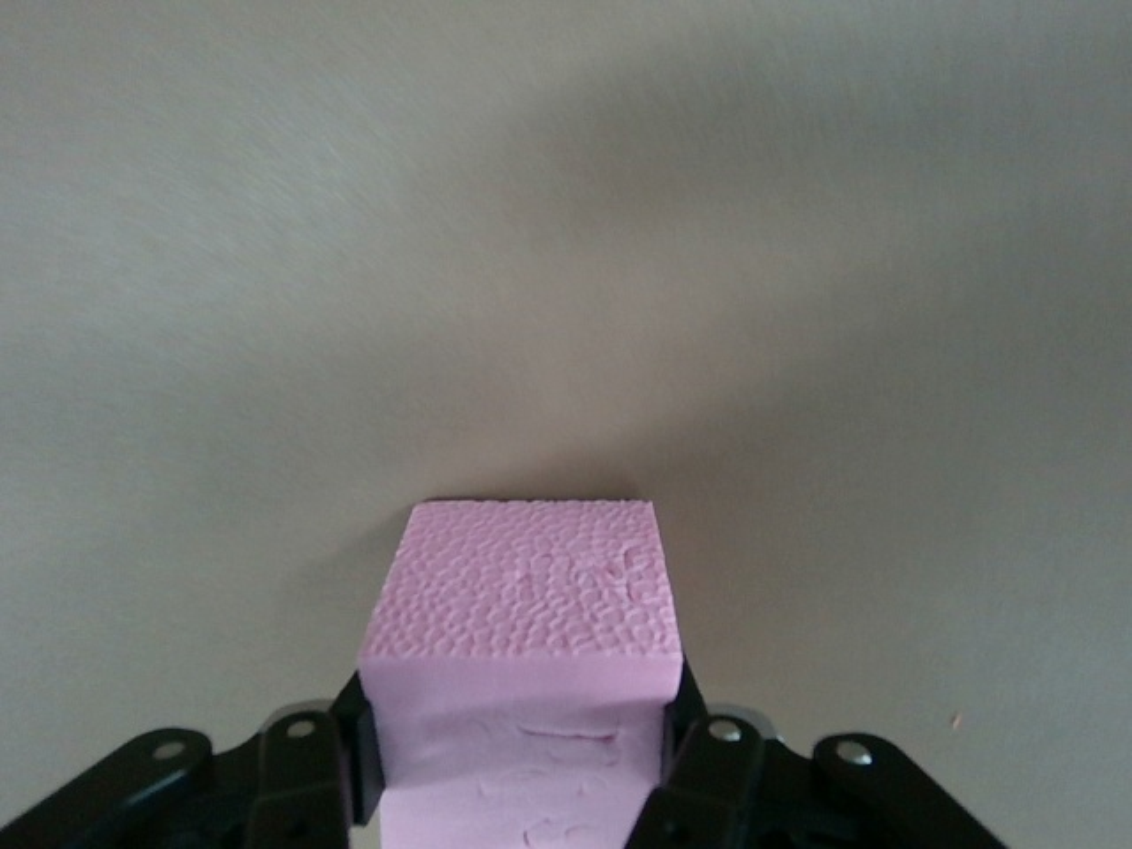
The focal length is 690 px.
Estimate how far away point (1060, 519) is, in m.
0.179
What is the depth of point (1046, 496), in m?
0.177
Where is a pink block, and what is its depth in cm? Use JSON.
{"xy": [520, 658], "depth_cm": 12.4}
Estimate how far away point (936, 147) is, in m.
0.147
